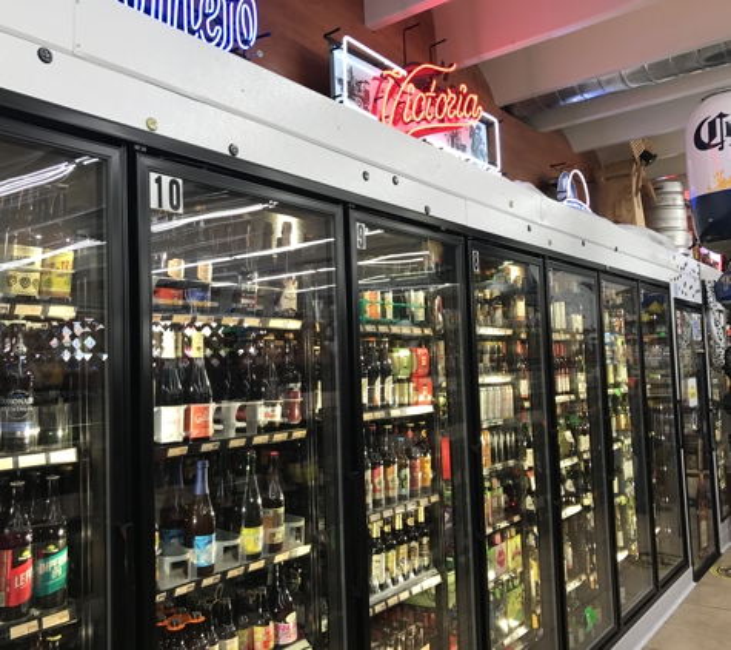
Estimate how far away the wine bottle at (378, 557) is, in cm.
280.7
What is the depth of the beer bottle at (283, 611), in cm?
245.2
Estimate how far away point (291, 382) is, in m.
2.496
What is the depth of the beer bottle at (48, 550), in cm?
169.9
